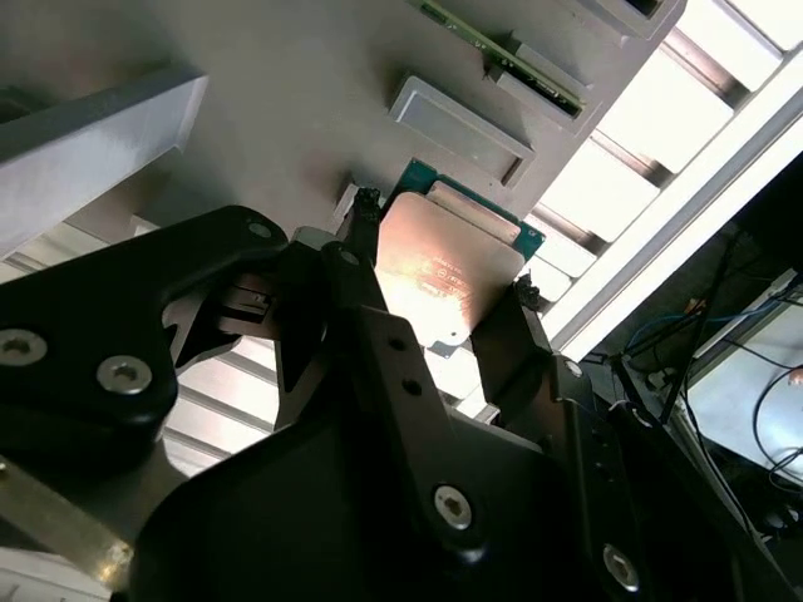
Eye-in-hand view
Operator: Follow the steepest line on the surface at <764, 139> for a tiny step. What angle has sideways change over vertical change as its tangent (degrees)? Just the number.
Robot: 88
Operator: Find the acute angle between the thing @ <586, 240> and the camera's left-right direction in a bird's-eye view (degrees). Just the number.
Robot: 30
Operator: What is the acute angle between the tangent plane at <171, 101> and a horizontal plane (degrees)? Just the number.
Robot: 89
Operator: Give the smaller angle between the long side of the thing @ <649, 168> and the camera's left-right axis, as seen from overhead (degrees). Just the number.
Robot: 32
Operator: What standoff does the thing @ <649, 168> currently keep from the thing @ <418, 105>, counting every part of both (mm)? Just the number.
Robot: 30
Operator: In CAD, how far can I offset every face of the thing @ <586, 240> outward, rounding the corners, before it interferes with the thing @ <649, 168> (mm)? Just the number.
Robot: 32
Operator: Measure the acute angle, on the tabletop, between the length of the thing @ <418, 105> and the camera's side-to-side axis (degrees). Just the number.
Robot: 30
